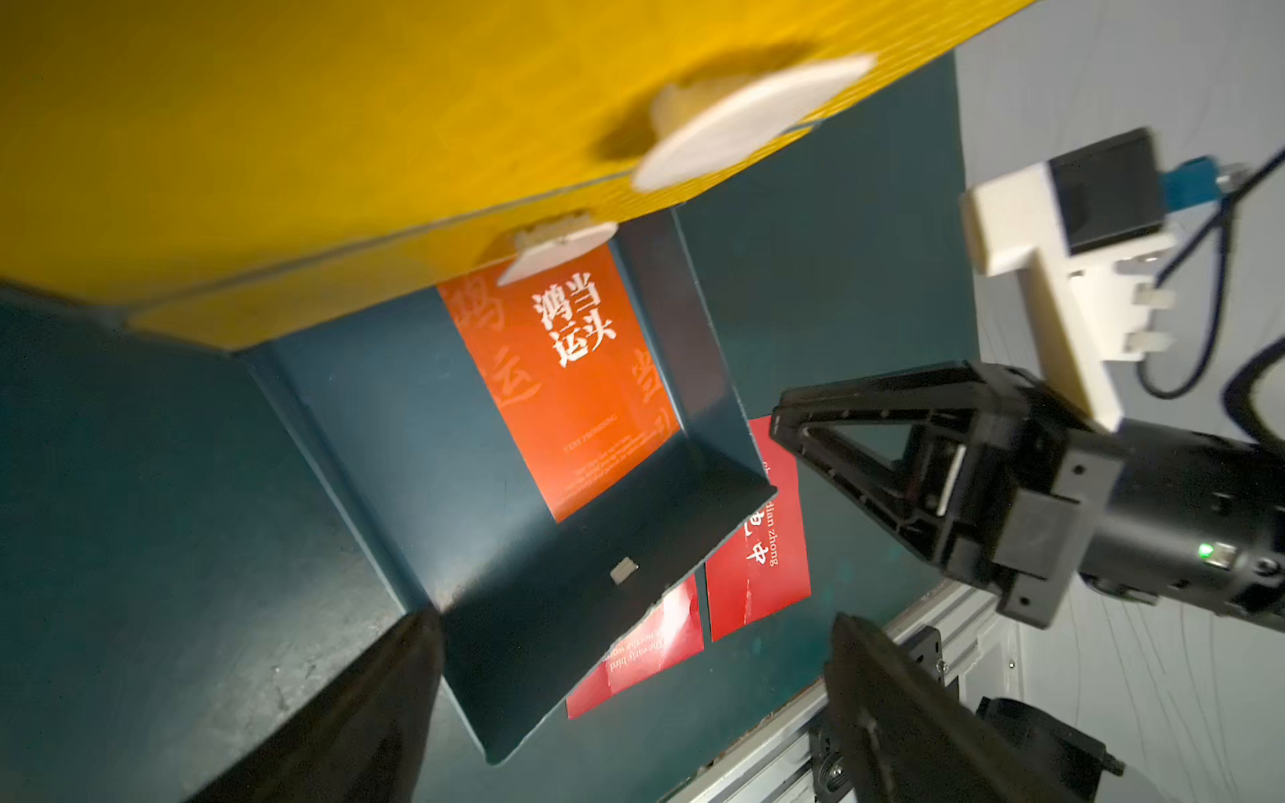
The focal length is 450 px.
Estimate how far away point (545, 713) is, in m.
0.187
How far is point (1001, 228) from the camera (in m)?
0.157
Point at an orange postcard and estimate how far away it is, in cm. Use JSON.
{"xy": [571, 389], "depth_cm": 25.8}
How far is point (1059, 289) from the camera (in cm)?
14.8
